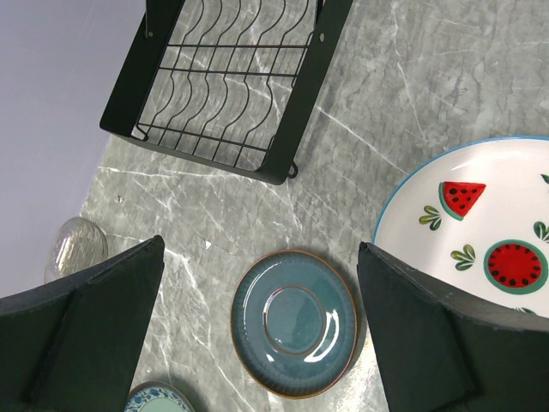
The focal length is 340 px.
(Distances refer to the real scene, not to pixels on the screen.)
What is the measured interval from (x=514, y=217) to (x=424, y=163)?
3.40 inches

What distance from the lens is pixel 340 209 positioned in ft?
1.138

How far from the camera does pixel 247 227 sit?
0.397m

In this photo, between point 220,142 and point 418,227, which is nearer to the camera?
point 418,227

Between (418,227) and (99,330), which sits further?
(418,227)

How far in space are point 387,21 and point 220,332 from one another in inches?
15.57

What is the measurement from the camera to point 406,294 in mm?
94

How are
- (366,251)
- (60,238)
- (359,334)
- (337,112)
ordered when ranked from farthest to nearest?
(60,238) > (337,112) > (359,334) > (366,251)

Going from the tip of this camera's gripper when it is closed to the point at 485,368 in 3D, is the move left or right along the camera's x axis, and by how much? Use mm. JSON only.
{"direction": "right", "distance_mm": 44}

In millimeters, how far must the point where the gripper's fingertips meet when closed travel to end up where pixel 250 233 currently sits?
246

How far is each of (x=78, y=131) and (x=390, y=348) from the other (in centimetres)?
57.9

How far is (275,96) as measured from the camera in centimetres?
41.6

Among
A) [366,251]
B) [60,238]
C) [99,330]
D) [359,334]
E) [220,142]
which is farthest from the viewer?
[60,238]

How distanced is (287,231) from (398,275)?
10.61 inches

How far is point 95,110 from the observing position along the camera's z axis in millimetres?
546

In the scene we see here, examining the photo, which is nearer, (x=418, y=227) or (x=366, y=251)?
(x=366, y=251)

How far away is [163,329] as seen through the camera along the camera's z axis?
42.8 cm

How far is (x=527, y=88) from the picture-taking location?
0.286m

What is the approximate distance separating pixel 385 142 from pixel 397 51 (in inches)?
4.05

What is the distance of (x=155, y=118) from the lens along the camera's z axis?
1.632 feet

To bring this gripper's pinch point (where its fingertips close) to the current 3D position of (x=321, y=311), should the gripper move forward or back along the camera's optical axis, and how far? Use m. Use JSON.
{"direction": "forward", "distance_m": 0.180}

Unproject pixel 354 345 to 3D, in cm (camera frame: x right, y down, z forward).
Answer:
(7.3, 12.4, 30.2)

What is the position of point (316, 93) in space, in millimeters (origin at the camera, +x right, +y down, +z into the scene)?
(46, -124, 364)

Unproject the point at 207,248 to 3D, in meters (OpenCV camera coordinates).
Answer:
(-0.083, 0.050, 0.420)

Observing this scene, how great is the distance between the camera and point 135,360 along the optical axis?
4.73 inches

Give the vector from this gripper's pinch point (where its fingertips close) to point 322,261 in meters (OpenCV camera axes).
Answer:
(0.055, 0.035, 0.182)

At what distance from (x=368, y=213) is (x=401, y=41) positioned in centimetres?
18.7
